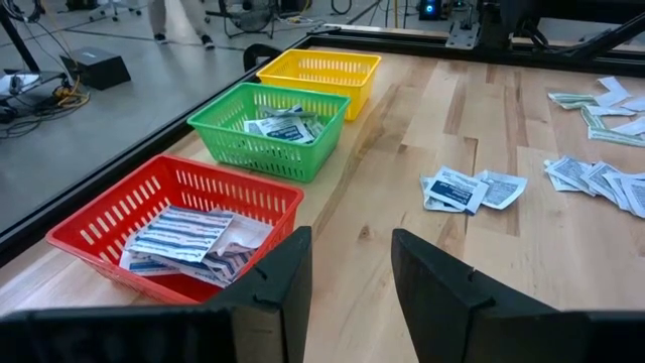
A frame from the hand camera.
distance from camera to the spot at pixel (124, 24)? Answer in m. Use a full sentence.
The distance between the lens and the spot at pixel (124, 24) is 4.32 m.

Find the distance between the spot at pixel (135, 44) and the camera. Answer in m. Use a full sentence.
In this image, the depth of the spot at pixel (135, 44) is roughly 3.66 m.

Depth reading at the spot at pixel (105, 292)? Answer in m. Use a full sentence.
The distance between the lens and the spot at pixel (105, 292) is 0.25 m.

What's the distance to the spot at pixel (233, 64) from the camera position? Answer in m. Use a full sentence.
The camera's distance to the spot at pixel (233, 64) comes out to 3.09 m.

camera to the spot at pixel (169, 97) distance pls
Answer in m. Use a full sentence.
The spot at pixel (169, 97) is at a depth of 2.54 m.

